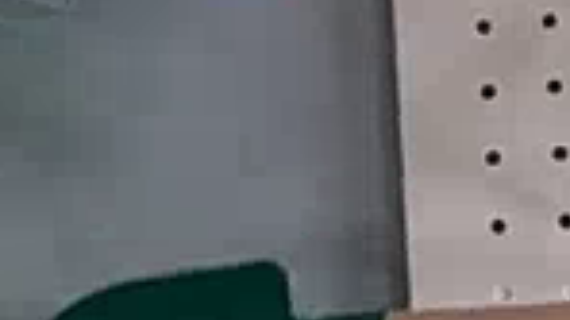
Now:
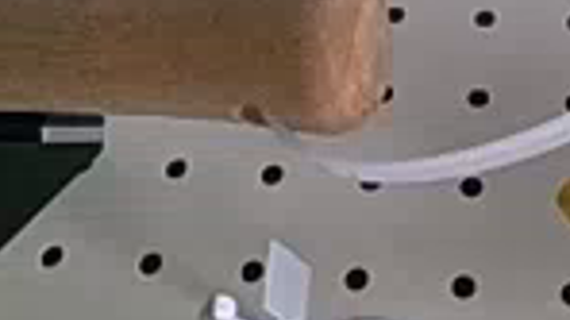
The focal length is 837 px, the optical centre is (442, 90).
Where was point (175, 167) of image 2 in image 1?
[559, 152]
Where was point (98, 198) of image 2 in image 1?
[514, 180]
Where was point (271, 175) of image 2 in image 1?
out of view
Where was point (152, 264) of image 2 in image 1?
[567, 221]
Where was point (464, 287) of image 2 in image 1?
out of view
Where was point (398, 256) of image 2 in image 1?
out of view
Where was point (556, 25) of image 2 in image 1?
out of view
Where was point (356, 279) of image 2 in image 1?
out of view
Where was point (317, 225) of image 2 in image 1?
out of view
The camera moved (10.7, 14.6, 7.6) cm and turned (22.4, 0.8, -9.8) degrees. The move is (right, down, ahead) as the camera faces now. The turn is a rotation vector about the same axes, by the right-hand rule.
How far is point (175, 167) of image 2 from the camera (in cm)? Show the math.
Same point in image 1: (559, 152)
Lens distortion: small
With the camera's turn undone = (559, 152) rotated by (-22.4, -0.8, 9.8) degrees = (516, 529)
Disparity in y = 529 - 167 = 362 px
Pixels from centre = 529 - 90 = 439 px
Depth = (focal length * move down - pixels from centre * move ahead) / disparity = (837 * 14.6 - 439 * 7.6) / 362 = (12220.2 - 3336.4) / 362 = 8883.8 / 362 = 24.5 cm
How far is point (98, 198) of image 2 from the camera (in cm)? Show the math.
Same point in image 1: (514, 180)
Lens distortion: small
With the camera's turn undone = (514, 180) rotated by (-22.4, -0.8, 9.8) degrees = (462, 555)
Disparity in x = 462 - 98 = 364 px
Pixels from centre = 462 - 442 = 20 px
Depth = (focal length * move right - pixels from centre * move ahead) / disparity = (837 * 10.7 - 20 * 7.6) / 364 = (8955.9 - 152) / 364 = 8803.9 / 364 = 24.2 cm
